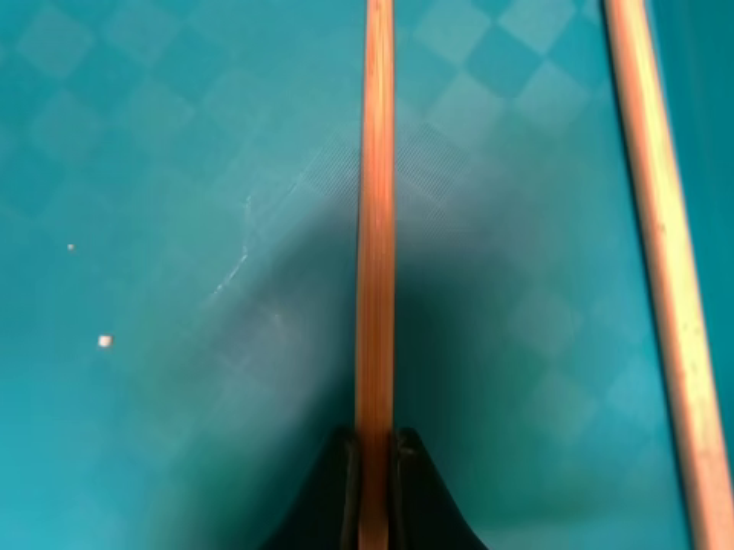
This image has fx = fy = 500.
The range from the camera to pixel (483, 214) is 99 mm.
Looking through the camera, pixel (285, 122) is about 101 mm away.
Measured from the camera, pixel (669, 63) is 97 mm away.
From the lens, pixel (649, 355) is about 98 mm away.
The straight-line distance between pixel (704, 148) and pixel (669, 63) is 19 mm.
